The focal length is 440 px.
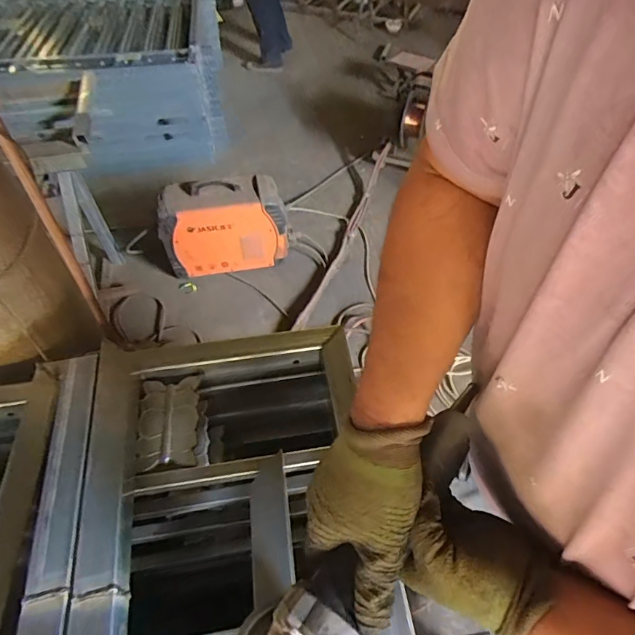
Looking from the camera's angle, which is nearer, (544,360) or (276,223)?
(544,360)

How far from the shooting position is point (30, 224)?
638mm

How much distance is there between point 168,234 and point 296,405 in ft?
3.64

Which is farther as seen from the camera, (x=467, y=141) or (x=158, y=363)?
(x=158, y=363)

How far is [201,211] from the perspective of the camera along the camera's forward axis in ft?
5.17

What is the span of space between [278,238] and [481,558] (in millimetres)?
1519

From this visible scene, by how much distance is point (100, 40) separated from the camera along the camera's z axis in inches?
90.68

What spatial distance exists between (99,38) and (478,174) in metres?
2.63

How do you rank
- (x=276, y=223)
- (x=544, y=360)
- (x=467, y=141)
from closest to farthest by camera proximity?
(x=544, y=360) → (x=467, y=141) → (x=276, y=223)

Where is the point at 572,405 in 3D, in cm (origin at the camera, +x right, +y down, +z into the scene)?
(15.5, 5.4, 25.9)

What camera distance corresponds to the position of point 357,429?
1.097 feet

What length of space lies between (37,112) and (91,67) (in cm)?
84.6

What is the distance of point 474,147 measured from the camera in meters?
0.30

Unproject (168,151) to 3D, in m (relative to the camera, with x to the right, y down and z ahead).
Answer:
(-0.687, -0.767, 2.118)

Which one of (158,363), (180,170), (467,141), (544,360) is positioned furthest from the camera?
(180,170)

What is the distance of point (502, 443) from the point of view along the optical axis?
348 mm

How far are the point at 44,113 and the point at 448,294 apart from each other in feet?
4.35

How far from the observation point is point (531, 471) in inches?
12.56

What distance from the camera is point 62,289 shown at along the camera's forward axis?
2.320 feet

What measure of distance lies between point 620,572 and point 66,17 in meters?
2.92

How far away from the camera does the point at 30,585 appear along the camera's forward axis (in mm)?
425

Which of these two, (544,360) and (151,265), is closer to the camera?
(544,360)

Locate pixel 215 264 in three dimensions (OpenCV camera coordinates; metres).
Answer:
(-0.391, -0.203, 1.746)
